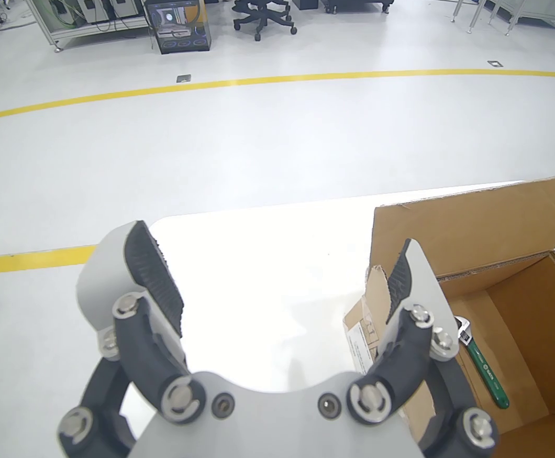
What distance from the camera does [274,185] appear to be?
56.34 inches

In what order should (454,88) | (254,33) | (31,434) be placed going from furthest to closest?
1. (254,33)
2. (454,88)
3. (31,434)

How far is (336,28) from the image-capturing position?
2605mm

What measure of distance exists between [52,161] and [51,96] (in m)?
0.89

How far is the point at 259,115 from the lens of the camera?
1.78m

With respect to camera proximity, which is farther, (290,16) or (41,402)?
(290,16)

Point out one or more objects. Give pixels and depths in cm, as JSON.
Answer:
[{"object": "wrench", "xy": [483, 365], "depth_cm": 39.2}]

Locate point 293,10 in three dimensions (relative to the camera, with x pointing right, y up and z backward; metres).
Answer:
(0.198, 2.643, -2.913)

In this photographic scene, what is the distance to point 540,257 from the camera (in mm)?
346

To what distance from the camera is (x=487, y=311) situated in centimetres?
45.0

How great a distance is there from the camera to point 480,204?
0.909 feet

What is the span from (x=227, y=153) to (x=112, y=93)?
126.0 centimetres

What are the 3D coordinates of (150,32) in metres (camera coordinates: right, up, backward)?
(-1.380, 2.127, -2.592)

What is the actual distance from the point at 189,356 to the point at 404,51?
10.040 ft

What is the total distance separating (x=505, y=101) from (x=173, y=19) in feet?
9.68

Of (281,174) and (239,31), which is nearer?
(281,174)

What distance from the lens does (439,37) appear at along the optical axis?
2.52 meters

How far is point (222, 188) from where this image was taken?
1.43 meters
